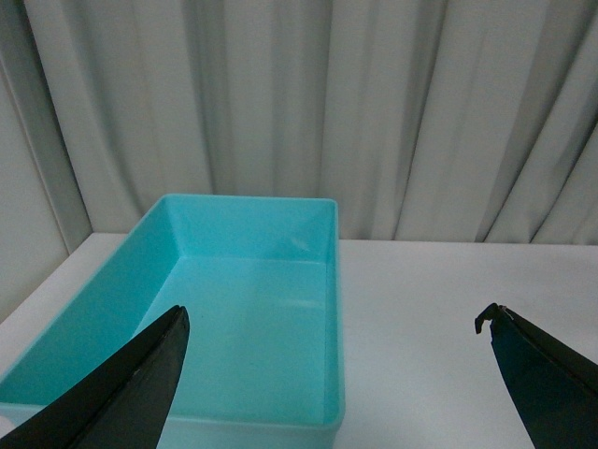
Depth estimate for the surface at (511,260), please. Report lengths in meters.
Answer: I'd estimate 0.569 meters.
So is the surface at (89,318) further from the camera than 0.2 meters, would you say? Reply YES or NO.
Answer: YES
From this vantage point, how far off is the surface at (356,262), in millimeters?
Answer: Its depth is about 559 millimeters.
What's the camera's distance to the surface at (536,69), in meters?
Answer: Close to 0.454 meters.
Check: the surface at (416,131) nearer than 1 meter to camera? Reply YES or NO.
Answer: YES
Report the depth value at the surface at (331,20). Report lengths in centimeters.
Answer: It's roughly 43.7 centimeters from the lens.
